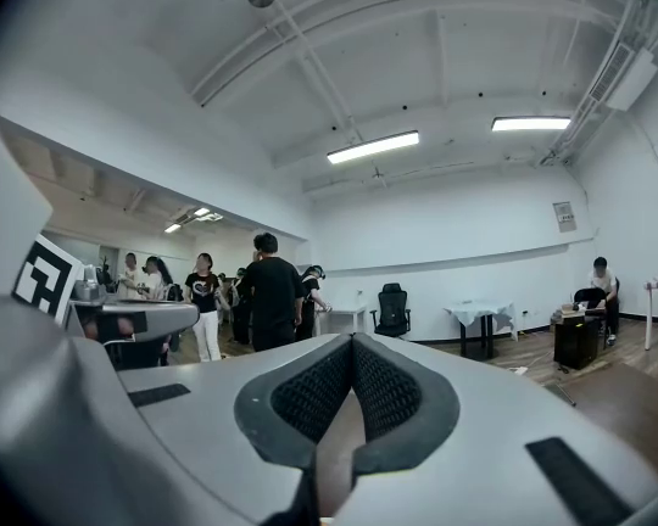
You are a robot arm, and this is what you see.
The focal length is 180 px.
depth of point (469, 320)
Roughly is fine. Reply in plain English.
Roughly 2.0 meters from the viewpoint.
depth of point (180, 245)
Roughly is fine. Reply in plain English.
Roughly 6.5 meters from the viewpoint.
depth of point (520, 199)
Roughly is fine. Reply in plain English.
Roughly 2.2 meters from the viewpoint.
